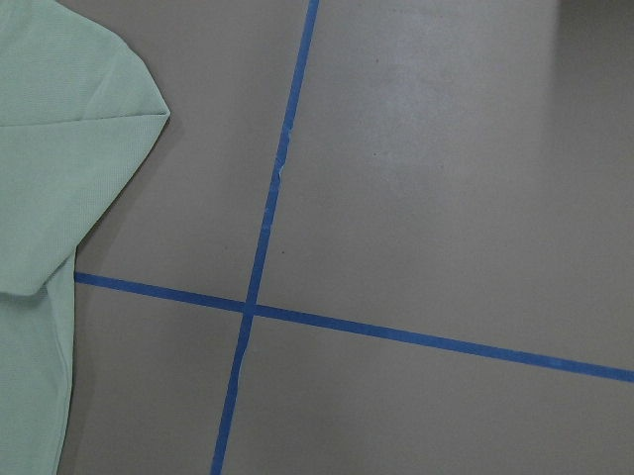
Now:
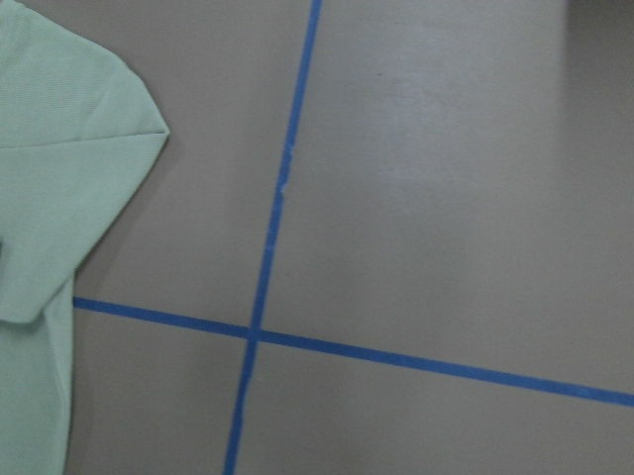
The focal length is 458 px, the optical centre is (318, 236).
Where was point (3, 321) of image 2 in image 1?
[6, 294]
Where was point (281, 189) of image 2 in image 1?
[279, 171]
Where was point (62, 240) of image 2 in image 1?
[64, 217]
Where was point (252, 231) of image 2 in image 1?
[249, 210]
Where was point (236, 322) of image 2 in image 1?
[233, 297]
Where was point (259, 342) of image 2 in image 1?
[254, 316]
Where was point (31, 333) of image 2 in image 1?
[33, 306]
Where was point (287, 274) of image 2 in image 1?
[283, 253]
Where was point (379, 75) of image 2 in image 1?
[376, 62]
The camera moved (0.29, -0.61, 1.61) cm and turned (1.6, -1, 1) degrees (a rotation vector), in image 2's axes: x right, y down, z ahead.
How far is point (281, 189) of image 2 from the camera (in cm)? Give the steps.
In image 1: (279, 171)
Lens distortion: small
With the camera's turn undone = (279, 171) rotated by (-1.6, 1, -1) degrees = (286, 185)
Disparity in x = 286 - 281 = 5 px, too small to triangulate
Depth by eye ~ 43.2 cm
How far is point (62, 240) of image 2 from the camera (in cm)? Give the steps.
In image 1: (64, 217)
Lens distortion: small
With the camera's turn undone = (64, 217) rotated by (-1.6, 1, -1) degrees = (74, 234)
Disparity in x = 74 - 62 = 12 px
Pixels from centre = 74 - 318 = -244 px
Depth = (focal length * move right - pixels from centre * move ahead) / disparity = (458 * 0.29 - (-244) * 1.61) / 12 = (132.82 - (-392.84)) / 12 = 525.66 / 12 = 43.8 cm
